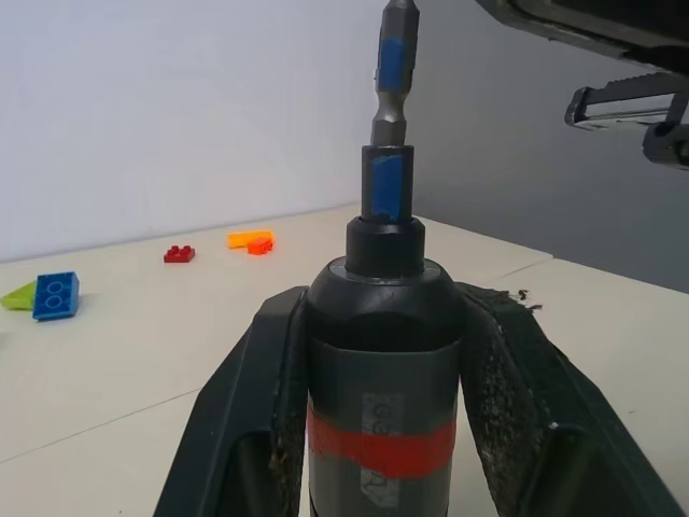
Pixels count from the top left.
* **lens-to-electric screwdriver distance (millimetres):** 80
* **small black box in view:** no
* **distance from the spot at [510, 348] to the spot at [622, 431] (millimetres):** 19
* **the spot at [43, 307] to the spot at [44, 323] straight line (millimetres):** 15
